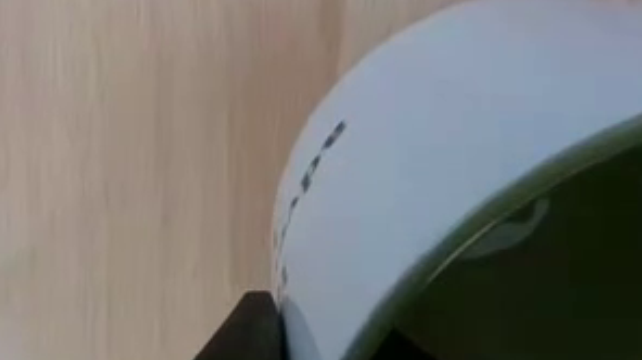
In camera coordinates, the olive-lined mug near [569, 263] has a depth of 6 inches.
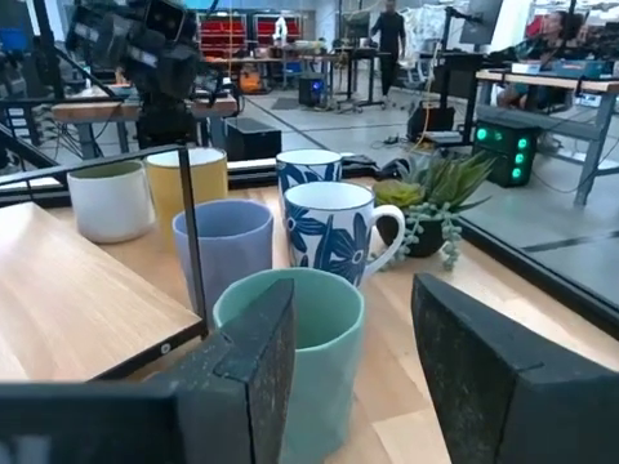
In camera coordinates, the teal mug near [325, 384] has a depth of 9 inches.
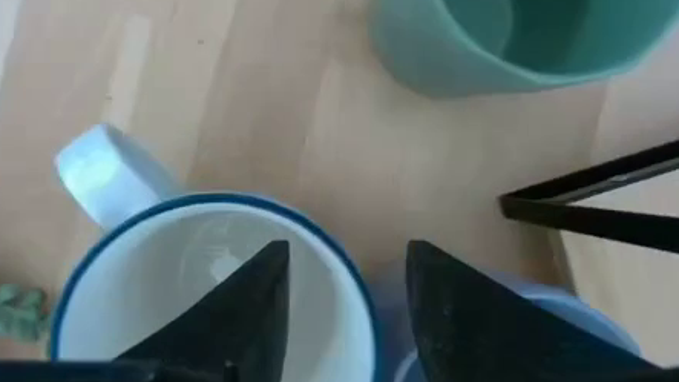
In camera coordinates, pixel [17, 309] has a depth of 8 inches.
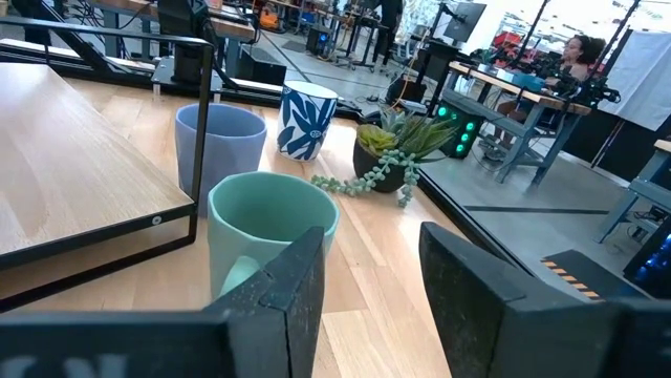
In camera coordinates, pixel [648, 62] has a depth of 146 inches.
